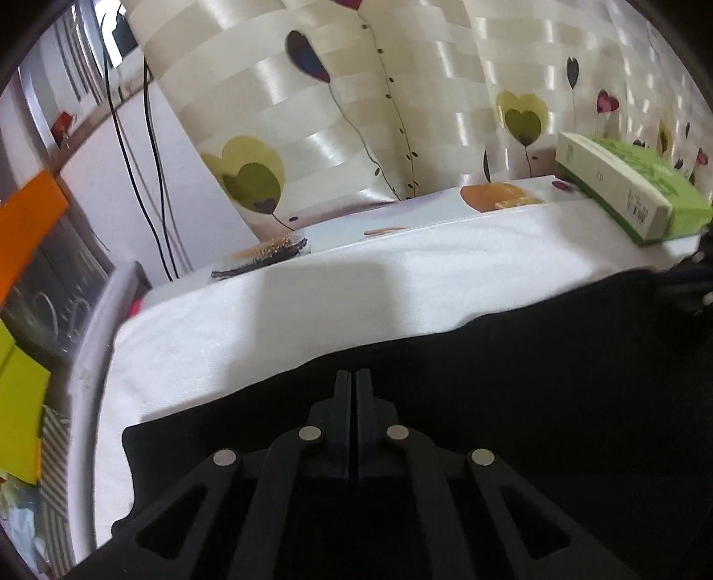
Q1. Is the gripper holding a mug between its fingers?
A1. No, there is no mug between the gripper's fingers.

Q2. Depth estimate for the white towel located at x=312, y=304, please. I need it in meters. Digits only.
A2. 0.161

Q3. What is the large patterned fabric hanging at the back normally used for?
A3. It is normally used to cover a window and block out light or give privacy.

Q4. Judge whether the spot located at x=263, y=254 lies more than 0.1 m away from the camera. Answer yes or no.
A4. Yes

Q5. What's the spatial distance between the spot located at x=263, y=254 and the white towel located at x=312, y=304 in meters? Digits only.
A5. 0.079

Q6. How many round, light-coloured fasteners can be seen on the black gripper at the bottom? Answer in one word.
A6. Four

